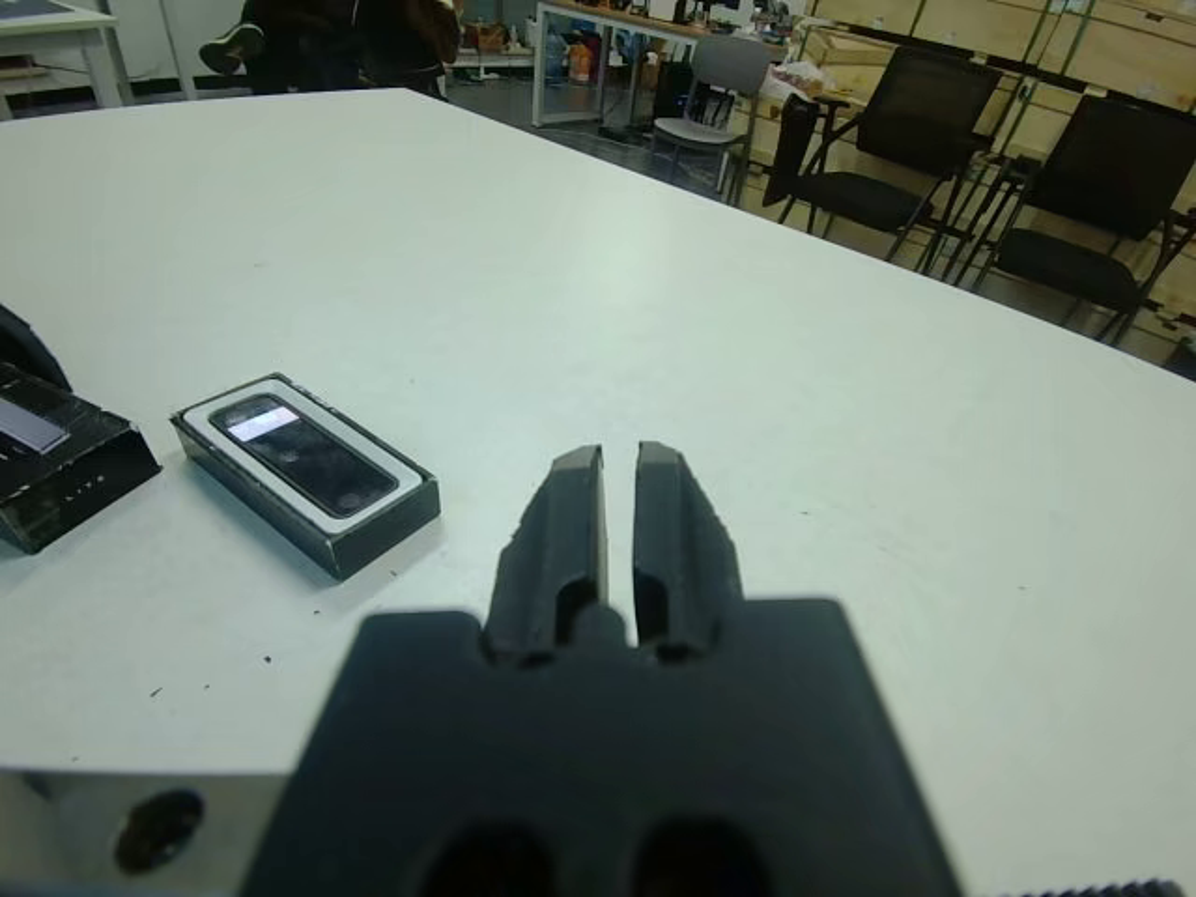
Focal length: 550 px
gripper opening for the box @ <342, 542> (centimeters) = 5
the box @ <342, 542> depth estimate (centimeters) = 20
